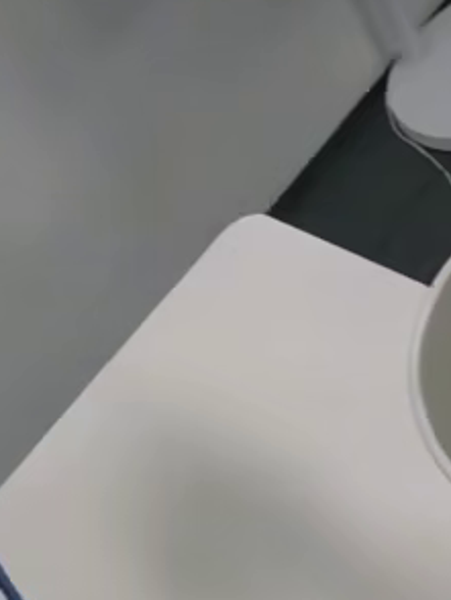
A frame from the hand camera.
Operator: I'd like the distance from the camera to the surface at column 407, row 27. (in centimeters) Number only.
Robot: 207.9
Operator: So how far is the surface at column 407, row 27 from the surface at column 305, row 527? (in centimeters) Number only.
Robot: 173.8
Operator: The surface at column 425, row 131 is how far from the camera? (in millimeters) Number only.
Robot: 1915
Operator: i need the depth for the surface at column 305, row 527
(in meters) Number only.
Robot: 0.632
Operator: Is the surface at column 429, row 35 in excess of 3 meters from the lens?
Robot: nope
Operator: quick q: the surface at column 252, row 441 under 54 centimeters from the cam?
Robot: nope
